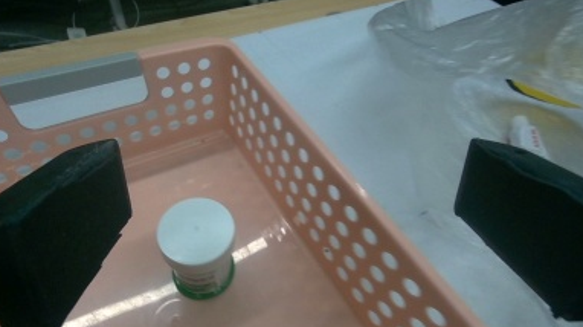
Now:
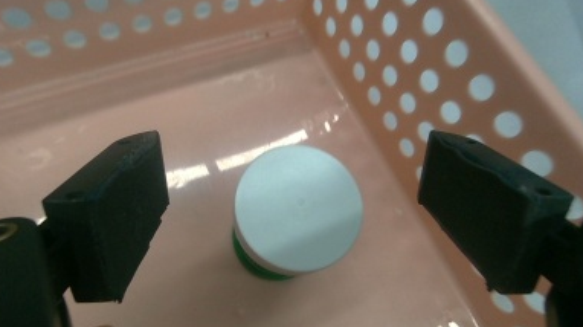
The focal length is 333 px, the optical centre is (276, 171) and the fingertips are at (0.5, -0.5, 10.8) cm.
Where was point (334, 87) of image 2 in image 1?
[248, 170]
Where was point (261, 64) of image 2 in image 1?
[199, 159]
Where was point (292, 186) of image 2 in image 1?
[192, 219]
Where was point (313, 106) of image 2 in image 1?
[233, 182]
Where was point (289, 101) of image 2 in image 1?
[216, 181]
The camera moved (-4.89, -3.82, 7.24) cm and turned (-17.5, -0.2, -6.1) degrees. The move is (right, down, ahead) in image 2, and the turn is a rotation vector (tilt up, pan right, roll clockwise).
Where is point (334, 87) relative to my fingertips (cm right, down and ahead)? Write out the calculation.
Same point in image 1: (248, 170)
Lens distortion: small
Corrected for the turn = (248, 170) rotated by (17.5, 0.2, 6.1) degrees = (254, 62)
Shift in x = 254 − 334 = -80 px
Pixels from centre = 254 − 276 = -22 px
Depth = (focal length × move right − pixels from centre × move ahead) / shift = (333 × (-4.89) − (-22) × 7.24) / (-80) = (-1628.37 − (-159.28)) / (-80) = -1469.09 / (-80) = 18.4 cm
Right of the camera = (x − centre x) × depth / focal length = (334 − 276) × 18.4 / 333 = 3.2 cm
Down from the camera = (y − centre y) × depth / focal length = (87 − 171) × 18.4 / 333 = -4.6 cm
Offset = (right, down, depth) − fingertips = (3.2, -4.6, 18.4) − (0.5, -0.5, 10.8) = (2.7, -4.1, 7.6) cm
Would closing now pinch that exact spot? no
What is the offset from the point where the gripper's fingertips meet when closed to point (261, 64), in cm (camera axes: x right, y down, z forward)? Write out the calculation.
Same point in image 1: (199, 159)
Lens distortion: small
Corrected for the turn = (199, 159) rotated by (17.5, 0.2, 6.1) degrees = (203, 44)
Shift in x = 203 − 261 = -58 px
Pixels from centre = 203 − 276 = -73 px
Depth = (focal length × move right − pixels from centre × move ahead) / shift = (333 × (-4.89) − (-73) × 7.24) / (-58) = (-1628.37 − (-528.52)) / (-58) = -1099.85 / (-58) = 19.0 cm
Right of the camera = (x − centre x) × depth / focal length = (261 − 276) × 19.0 / 333 = -0.9 cm
Down from the camera = (y − centre y) × depth / focal length = (64 − 171) × 19.0 / 333 = -6.1 cm
Offset = (right, down, depth) − fingertips = (-0.9, -6.1, 19.0) − (0.5, -0.5, 10.8) = (-1.4, -5.6, 8.2) cm
Would closing now pinch that exact spot? no
